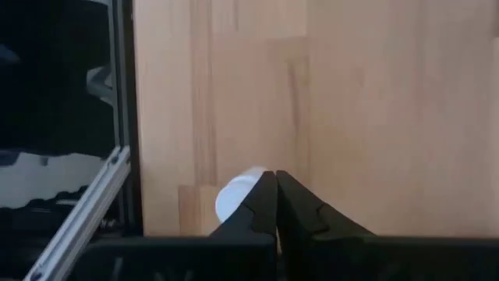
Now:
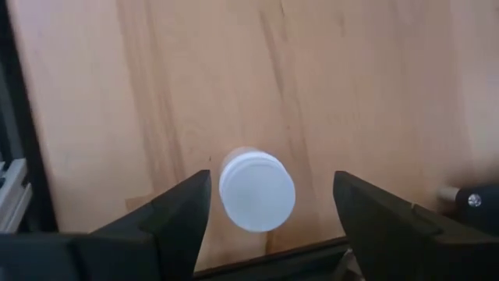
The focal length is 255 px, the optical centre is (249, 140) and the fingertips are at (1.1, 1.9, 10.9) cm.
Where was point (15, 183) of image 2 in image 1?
[123, 161]
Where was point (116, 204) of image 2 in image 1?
[173, 187]
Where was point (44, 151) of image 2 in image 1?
[140, 144]
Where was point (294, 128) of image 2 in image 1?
[302, 157]
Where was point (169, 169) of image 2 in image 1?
[207, 171]
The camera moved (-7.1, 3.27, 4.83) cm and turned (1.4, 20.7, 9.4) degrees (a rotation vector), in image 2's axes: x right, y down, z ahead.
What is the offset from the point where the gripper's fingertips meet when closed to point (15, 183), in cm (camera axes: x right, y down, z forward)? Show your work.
Match in image 1: (123, 161)
Lens distortion: small
With the camera's turn undone = (123, 161) rotated by (-1.4, -20.7, -9.4) degrees = (-16, 211)
Shift in x = -16 - 15 = -31 px
Pixels from centre = -16 - 249 = -265 px
Depth = (focal length · move right - pixels from centre · move ahead) / shift = (255 · (-7.1) - (-265) · 4.83) / (-31) = (-1810.5 - (-1279.95)) / (-31) = -530.55 / (-31) = 17.1 cm
Right of the camera ≈ -15.9 cm
Down from the camera ≈ 2.9 cm
Offset = (right, down, depth) - fingertips = (-15.9, 2.9, 17.1) - (1.1, 1.9, 10.9) = (-17.0, 1.0, 6.2) cm
Between the fingers? no
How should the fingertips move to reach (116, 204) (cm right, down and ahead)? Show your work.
Match in image 1: (173, 187)
Lens distortion: small
With the camera's turn undone = (173, 187) rotated by (-1.4, -20.7, -9.4) degrees = (67, 226)
Shift in x = 67 - 116 = -49 px
Pixels from centre = 67 - 249 = -182 px
Depth = (focal length · move right - pixels from centre · move ahead) / shift = (255 · (-7.1) - (-182) · 4.83) / (-49) = (-1810.5 - (-879.06)) / (-49) = -931.44 / (-49) = 19.0 cm
Right of the camera = (x - centre x) · depth / focal length = (116 - 249) · 19.0 / 255 = -9.9 cm
Down from the camera = (y - centre y) · depth / focal length = (204 - 140) · 19.0 / 255 = 4.8 cm
Offset = (right, down, depth) - fingertips = (-9.9, 4.8, 19.0) - (1.1, 1.9, 10.9) = (-11.0, 2.9, 8.1) cm
Between the fingers? no
